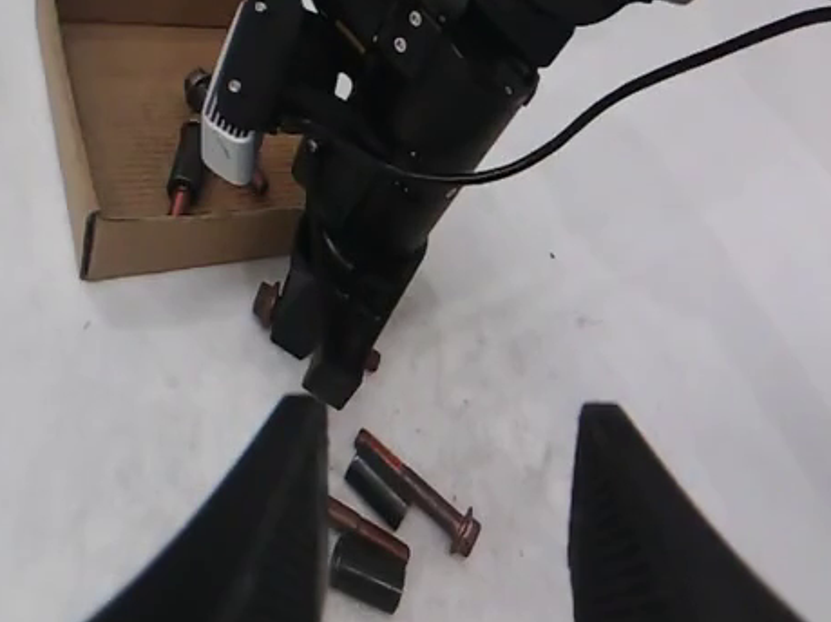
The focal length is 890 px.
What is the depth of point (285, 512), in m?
0.090
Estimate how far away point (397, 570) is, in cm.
34.3
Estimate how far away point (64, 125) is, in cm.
39.6
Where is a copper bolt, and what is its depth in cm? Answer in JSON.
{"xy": [344, 519], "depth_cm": 34.7}
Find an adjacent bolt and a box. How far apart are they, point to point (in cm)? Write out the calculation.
Adjacent bolt: at (462, 527), depth: about 36.9 cm
Box: at (127, 17), depth: about 49.0 cm
Gap in the image plane: about 29.6 cm
Depth gap = 49.0 - 36.9 = 12.1 cm
Straight-line distance = sqrt(gap in the image plane^2 + depth gap^2) = sqrt(29.6^2 + 12.1^2) = 32.0 cm
